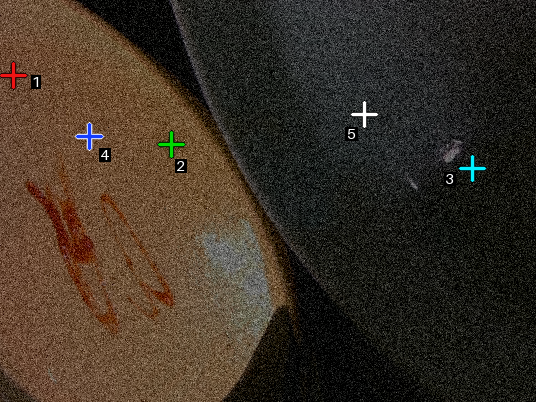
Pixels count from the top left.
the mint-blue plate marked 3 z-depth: 6.6 centimetres.
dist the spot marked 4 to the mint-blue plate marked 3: 10.3 centimetres.
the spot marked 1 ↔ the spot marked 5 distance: 11.3 centimetres.
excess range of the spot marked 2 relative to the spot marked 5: 2.5 centimetres.
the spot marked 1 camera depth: 12.0 centimetres.
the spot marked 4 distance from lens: 11.0 centimetres.
